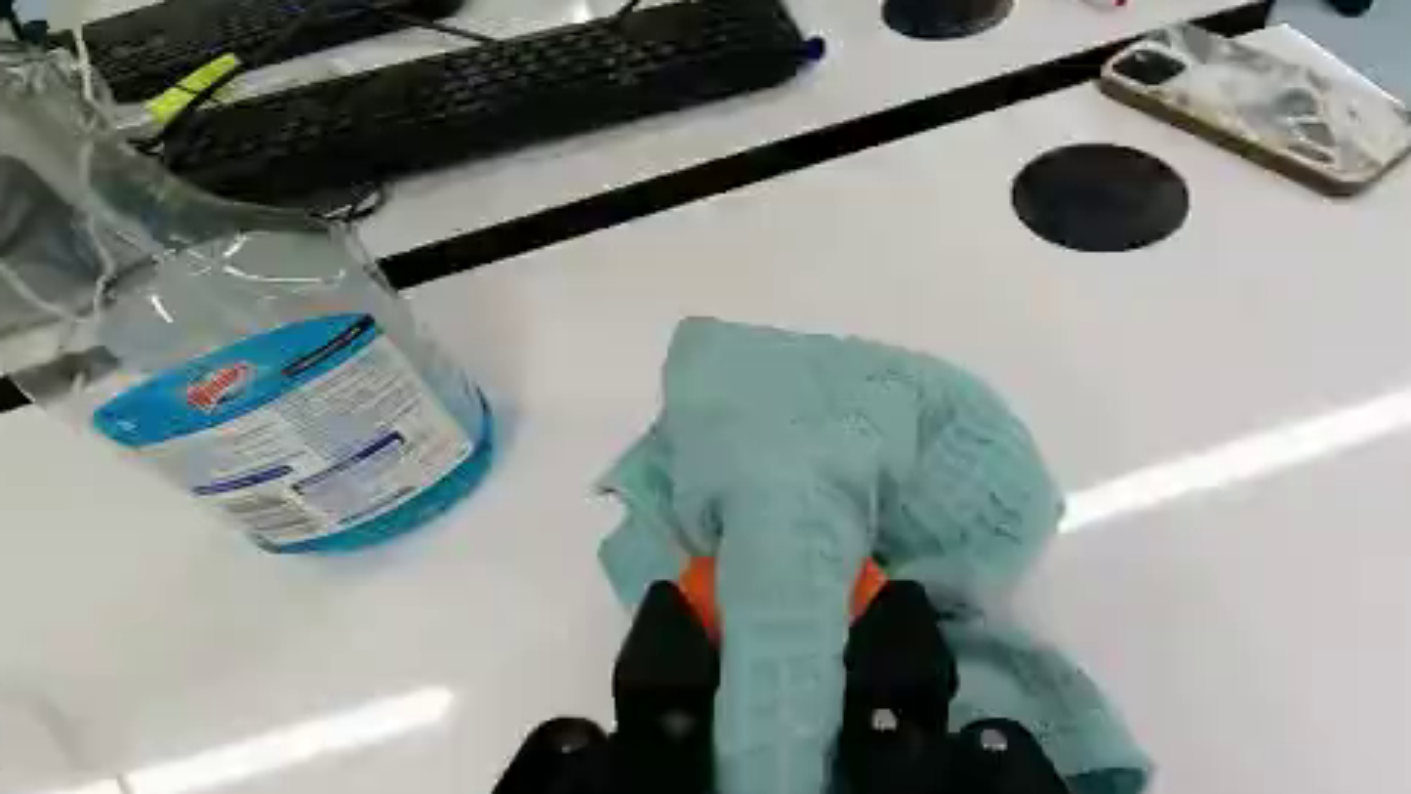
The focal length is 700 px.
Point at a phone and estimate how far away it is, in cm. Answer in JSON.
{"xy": [1269, 109], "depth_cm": 38.3}
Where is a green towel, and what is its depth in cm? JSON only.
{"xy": [824, 449], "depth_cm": 14.7}
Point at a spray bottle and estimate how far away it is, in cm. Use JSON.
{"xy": [285, 314], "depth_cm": 22.8}
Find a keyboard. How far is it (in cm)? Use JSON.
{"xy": [490, 71], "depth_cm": 46.6}
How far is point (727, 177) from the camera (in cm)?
43.8
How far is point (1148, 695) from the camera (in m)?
0.241
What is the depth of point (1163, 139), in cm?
39.7
